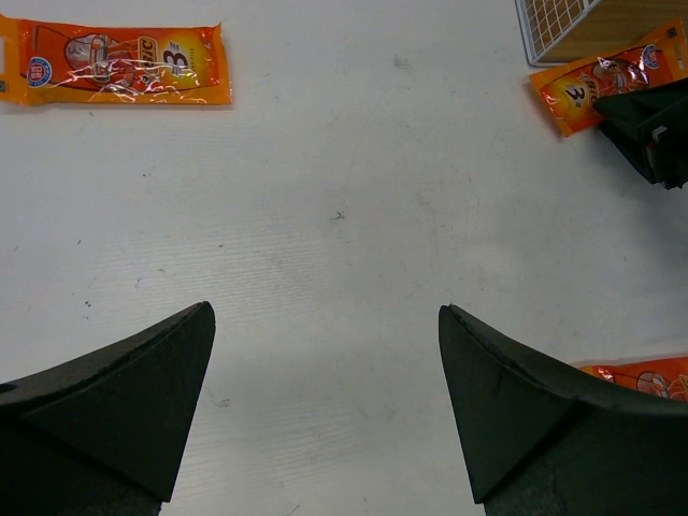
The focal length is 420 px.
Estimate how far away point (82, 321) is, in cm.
33.4
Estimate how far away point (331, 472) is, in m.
0.353
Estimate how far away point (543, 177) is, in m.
0.430
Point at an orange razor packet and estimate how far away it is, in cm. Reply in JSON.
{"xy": [56, 61], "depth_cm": 33.6}
